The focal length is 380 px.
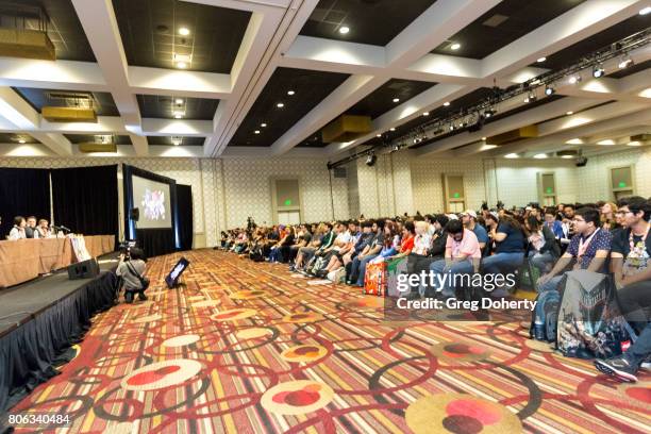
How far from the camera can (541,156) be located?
68.3ft

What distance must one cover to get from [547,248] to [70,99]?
10.6m

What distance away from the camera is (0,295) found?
4.25 meters

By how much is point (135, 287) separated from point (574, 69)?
893 centimetres

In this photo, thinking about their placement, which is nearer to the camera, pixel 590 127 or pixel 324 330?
pixel 324 330

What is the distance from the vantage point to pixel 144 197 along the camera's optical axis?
40.7 feet

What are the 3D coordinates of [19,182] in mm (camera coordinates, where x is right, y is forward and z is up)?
(-8788, 10891, 993)

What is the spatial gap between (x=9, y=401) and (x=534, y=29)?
8736mm

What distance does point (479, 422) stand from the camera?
1908 mm

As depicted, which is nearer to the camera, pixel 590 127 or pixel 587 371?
pixel 587 371

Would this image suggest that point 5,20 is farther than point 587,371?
Yes

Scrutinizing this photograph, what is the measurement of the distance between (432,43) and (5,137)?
13.6 meters

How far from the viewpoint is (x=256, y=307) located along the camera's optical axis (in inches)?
187

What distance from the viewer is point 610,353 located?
2469 mm

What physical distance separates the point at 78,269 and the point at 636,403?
5862mm

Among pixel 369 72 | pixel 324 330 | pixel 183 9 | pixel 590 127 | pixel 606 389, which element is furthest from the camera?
pixel 590 127

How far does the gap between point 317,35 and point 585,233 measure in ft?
18.0

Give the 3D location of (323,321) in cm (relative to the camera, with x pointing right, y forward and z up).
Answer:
(-2, 393, -109)

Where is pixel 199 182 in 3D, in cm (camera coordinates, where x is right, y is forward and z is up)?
(-533, 1603, 146)

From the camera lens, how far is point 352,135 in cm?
1255

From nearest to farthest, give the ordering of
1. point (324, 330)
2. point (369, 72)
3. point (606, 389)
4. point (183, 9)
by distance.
1. point (606, 389)
2. point (324, 330)
3. point (183, 9)
4. point (369, 72)

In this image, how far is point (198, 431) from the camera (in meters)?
2.00

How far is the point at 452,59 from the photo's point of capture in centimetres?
795
